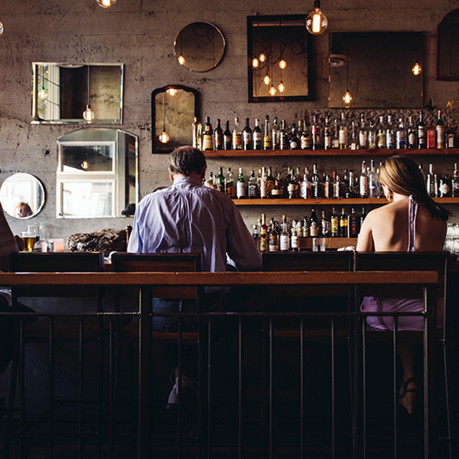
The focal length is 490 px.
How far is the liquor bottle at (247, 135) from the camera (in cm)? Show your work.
Endpoints: (246, 117), (248, 150)
Actual size ≈ 32.7 cm
Apparent size = √((248 − 246)² + (150 − 117)²) = 33 px
Distance from the camera = focal length × actual size ÷ apparent size = 490 × 32.7 ÷ 33 = 485.5 cm
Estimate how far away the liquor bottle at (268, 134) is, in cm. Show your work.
Endpoints: (266, 115), (267, 150)
Actual size ≈ 36.0 cm
Apparent size = √((267 − 266)² + (150 − 115)²) = 35 px
Distance from the camera = focal length × actual size ÷ apparent size = 490 × 36.0 ÷ 35 = 504.0 cm
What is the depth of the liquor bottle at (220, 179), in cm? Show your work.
Endpoints: (220, 166), (220, 191)
Actual size ≈ 25.1 cm
Apparent size = 191 − 166 = 25 px
Distance from the camera = focal length × actual size ÷ apparent size = 490 × 25.1 ÷ 25 = 492.0 cm
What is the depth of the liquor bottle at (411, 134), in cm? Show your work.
Endpoints: (412, 116), (411, 148)
Actual size ≈ 31.1 cm
Apparent size = √((412 − 411)² + (148 − 116)²) = 32 px
Distance from the camera = focal length × actual size ÷ apparent size = 490 × 31.1 ÷ 32 = 476.2 cm
